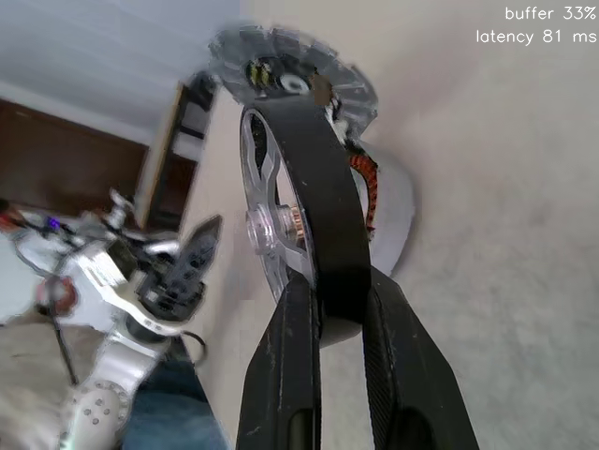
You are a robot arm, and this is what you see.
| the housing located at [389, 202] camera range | 7.0 inches |
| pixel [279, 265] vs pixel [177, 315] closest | Pixel [279, 265] |
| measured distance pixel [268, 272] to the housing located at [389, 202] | 2.8 inches |
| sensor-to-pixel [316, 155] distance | 3.3 inches |
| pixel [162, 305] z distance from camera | 12.5 inches |
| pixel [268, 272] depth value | 5.6 inches |
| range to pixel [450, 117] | 7.3 inches |
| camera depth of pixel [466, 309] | 6.0 inches |
